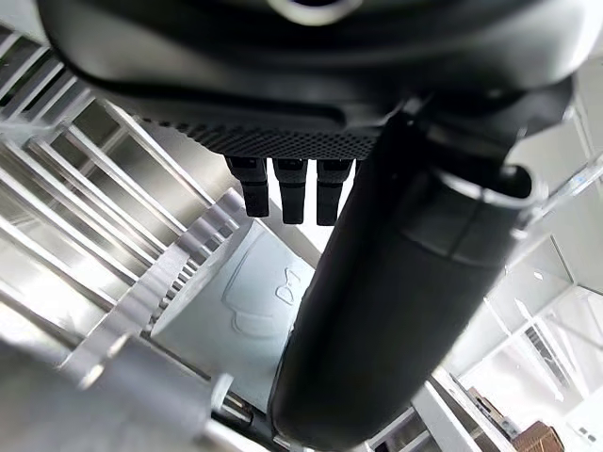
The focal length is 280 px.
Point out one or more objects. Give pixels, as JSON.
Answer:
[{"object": "cup", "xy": [246, 303]}]

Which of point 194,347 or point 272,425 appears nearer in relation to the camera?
point 272,425

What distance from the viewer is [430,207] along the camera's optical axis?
1.70 inches

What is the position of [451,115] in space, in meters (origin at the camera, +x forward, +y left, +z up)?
(0.045, -0.022, 0.020)

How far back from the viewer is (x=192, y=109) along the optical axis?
2.14 inches

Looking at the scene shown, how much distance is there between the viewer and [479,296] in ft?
0.16

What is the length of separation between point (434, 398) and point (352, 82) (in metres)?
0.25

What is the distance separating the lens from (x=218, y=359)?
0.331ft

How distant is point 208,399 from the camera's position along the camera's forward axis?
0.06m

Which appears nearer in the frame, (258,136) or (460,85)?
(460,85)

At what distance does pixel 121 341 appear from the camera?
0.470 ft

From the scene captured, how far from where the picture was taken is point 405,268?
0.154ft

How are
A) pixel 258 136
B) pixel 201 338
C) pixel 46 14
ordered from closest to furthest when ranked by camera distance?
pixel 46 14 < pixel 258 136 < pixel 201 338

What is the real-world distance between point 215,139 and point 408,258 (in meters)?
0.06

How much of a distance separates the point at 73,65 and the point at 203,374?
96 mm

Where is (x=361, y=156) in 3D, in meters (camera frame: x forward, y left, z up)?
(0.084, -0.014, 0.025)

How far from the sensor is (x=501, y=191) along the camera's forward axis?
4.5cm

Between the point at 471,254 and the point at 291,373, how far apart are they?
4.6 centimetres
